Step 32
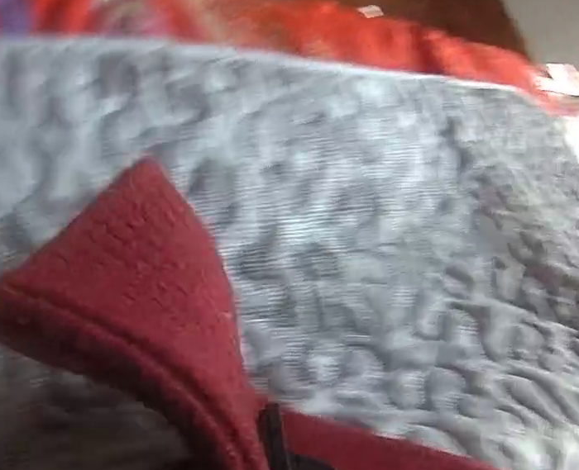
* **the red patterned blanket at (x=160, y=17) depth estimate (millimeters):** 302
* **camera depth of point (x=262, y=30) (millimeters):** 354
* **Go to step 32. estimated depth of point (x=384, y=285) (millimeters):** 239
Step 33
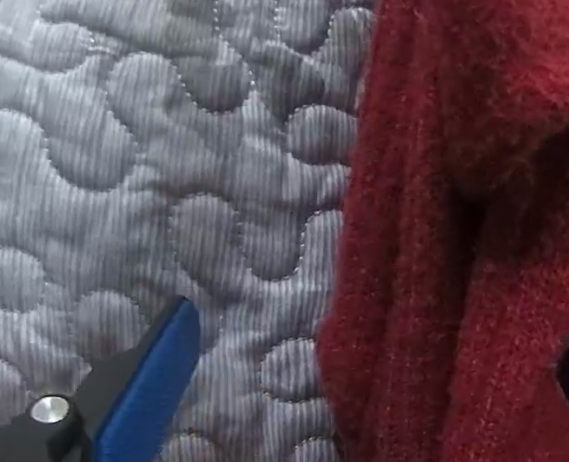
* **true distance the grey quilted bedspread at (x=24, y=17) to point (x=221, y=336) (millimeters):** 110
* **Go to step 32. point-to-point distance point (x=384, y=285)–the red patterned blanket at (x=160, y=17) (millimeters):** 219
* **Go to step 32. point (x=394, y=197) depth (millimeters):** 266
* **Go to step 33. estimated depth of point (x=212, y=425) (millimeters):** 137
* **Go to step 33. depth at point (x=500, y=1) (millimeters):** 80
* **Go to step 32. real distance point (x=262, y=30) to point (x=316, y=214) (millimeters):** 190
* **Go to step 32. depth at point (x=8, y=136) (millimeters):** 156
